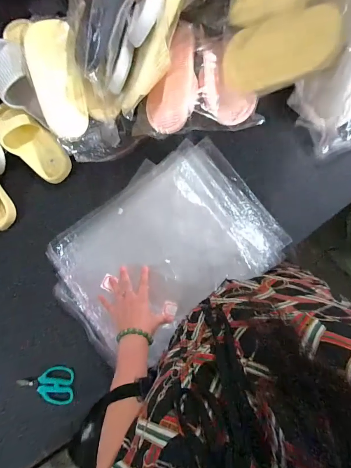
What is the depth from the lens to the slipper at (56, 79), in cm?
61.6
